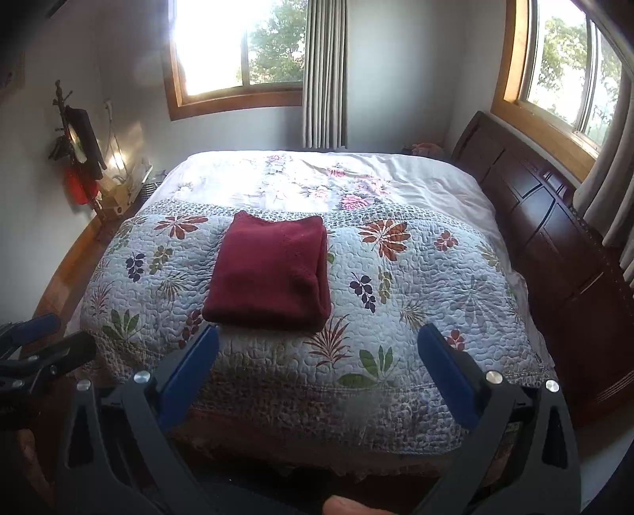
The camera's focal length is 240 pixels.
The estimated depth of the spot at pixel (x=266, y=146) from the camera is 2128 mm.
Between the spot at pixel (x=254, y=372) and the spot at pixel (x=266, y=146), the distance is 2178 mm.
In this image, the depth of the spot at pixel (x=287, y=430) is roughly 431 mm.
Of the spot at pixel (x=208, y=230) and the spot at pixel (x=254, y=372), the one in front from the camera's view is the spot at pixel (x=254, y=372).
The estimated depth of the spot at pixel (x=171, y=75) from the camera is 1518 mm.
